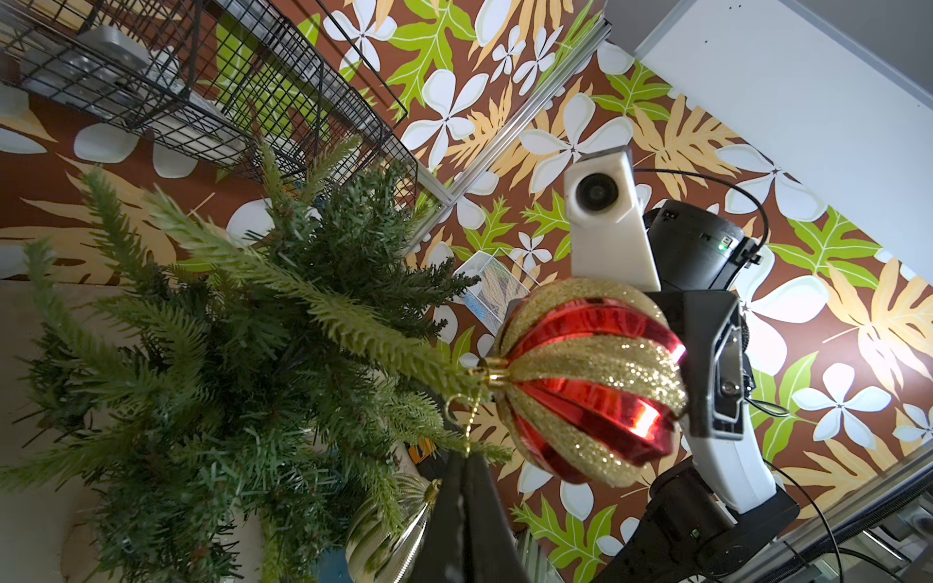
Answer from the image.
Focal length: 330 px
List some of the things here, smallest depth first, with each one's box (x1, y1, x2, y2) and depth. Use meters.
1. gold ornament: [346, 473, 440, 583]; 0.205 m
2. green artificial christmas tree: [0, 144, 488, 583]; 0.228 m
3. black wire basket: [0, 0, 417, 208]; 0.351 m

